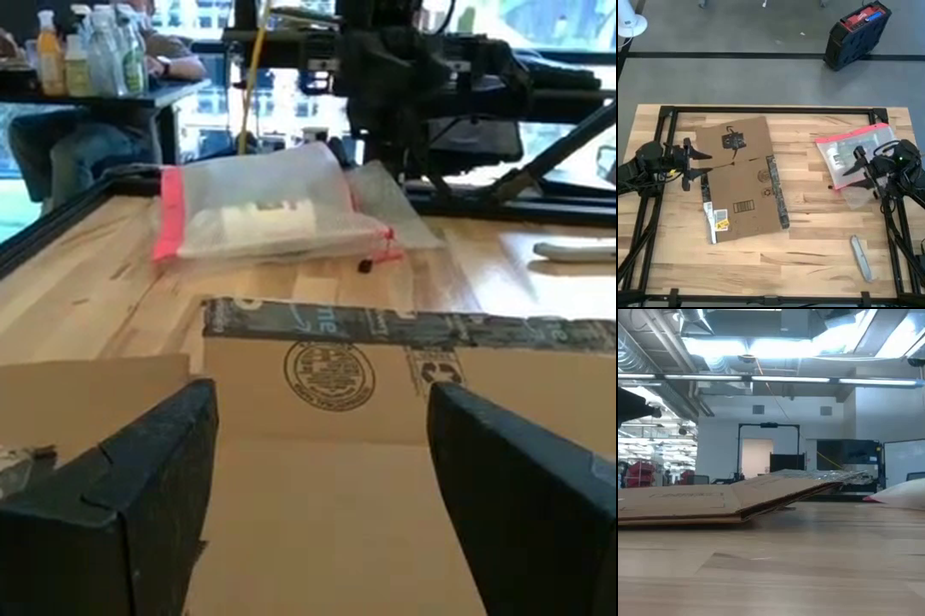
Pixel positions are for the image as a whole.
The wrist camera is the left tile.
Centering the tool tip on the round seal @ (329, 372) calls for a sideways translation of 1 inch to the right.
